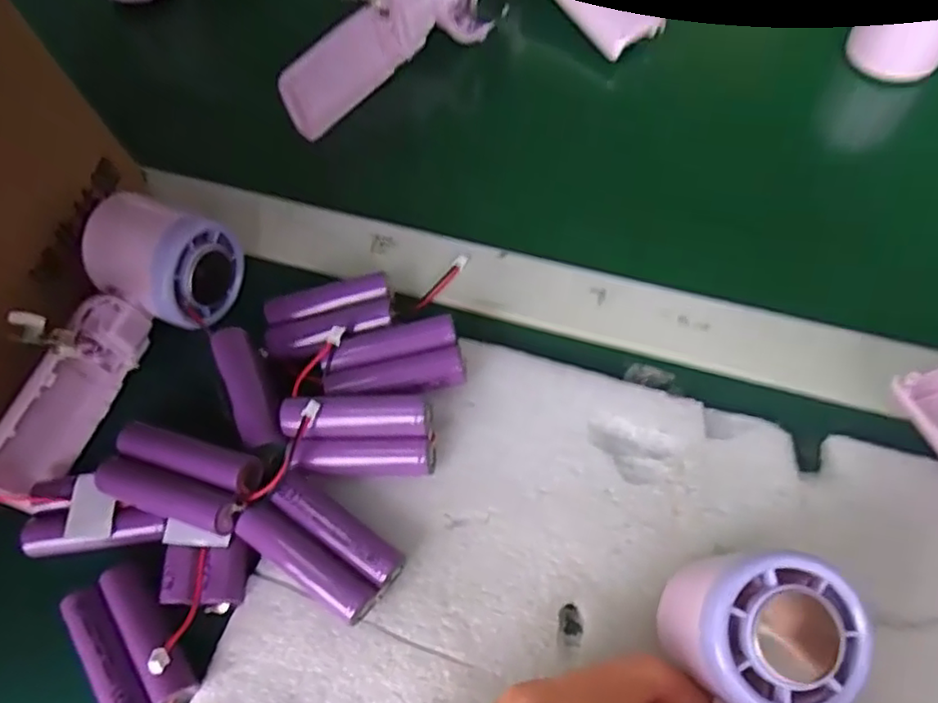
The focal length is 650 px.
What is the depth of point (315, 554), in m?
0.267
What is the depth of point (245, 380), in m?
0.293
